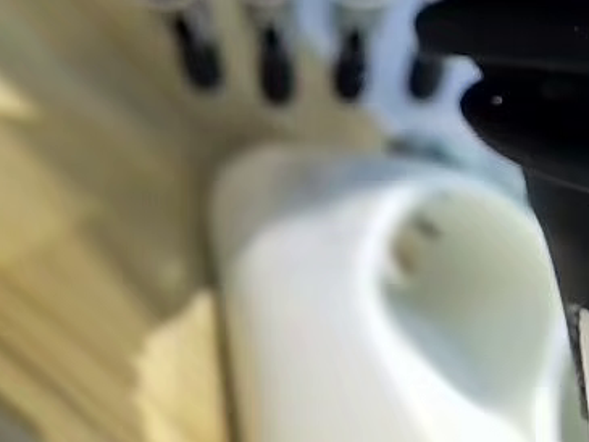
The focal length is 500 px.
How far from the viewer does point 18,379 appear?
17.9cm

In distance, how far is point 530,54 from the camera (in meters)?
0.058

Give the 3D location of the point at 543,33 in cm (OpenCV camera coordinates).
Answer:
(2.9, -2.2, 5.5)

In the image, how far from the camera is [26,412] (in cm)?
17.7

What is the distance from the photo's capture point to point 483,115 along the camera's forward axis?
0.072 m

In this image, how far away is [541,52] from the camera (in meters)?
0.056

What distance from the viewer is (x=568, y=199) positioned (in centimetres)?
7.1

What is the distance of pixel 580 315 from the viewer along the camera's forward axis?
0.082 meters

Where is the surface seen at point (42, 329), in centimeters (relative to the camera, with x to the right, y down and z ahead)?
(-8.6, 3.7, 18.7)

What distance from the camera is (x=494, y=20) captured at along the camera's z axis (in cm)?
6.0

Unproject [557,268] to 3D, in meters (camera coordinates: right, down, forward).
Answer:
(0.044, 0.008, 0.082)

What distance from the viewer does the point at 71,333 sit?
192 millimetres
